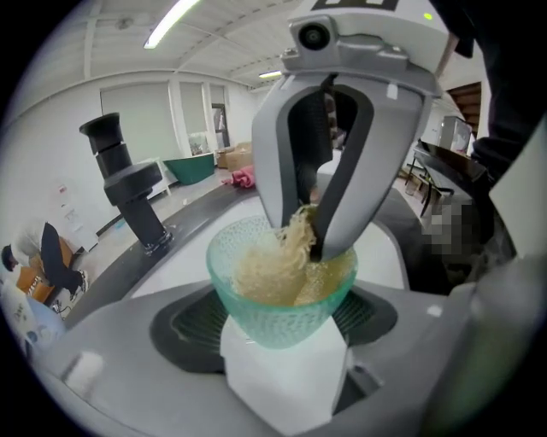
Checking the point at <185, 229> against the point at <177, 253>, the farther from the camera turns out to be the point at <185, 229>.
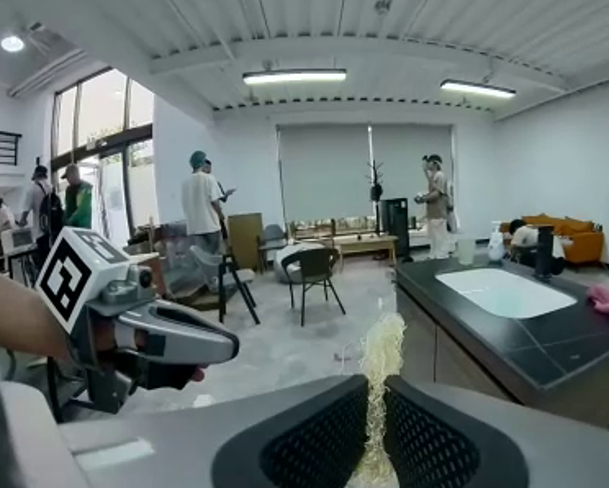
Checking the point at <189, 357> against the point at <572, 189>, the farther from the camera turns out to be the point at <572, 189>.
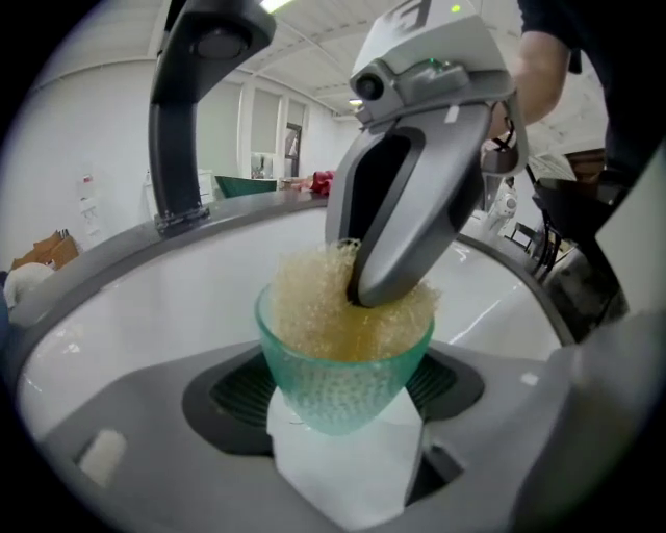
Checking the point at <295, 171> against the point at <240, 168>, the farther from the camera turns out to be the point at <295, 171>.
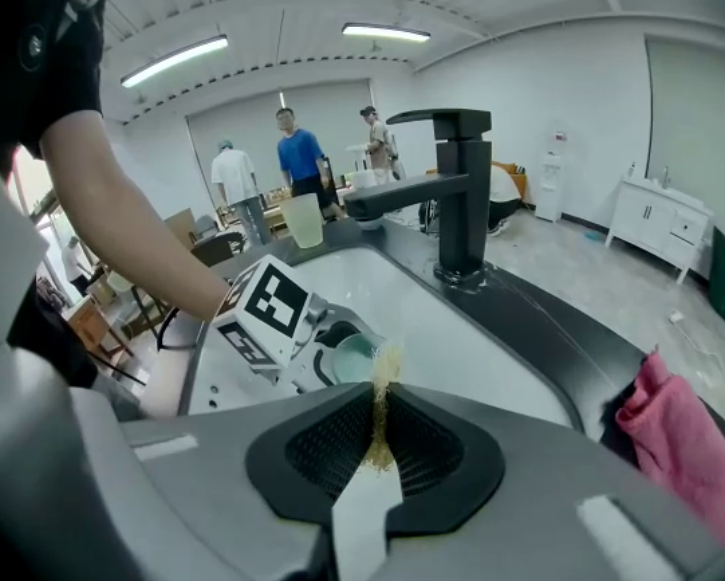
Checking the point at <203, 220> against the point at <464, 302>, the farther from the camera turns out to be the point at <203, 220>.
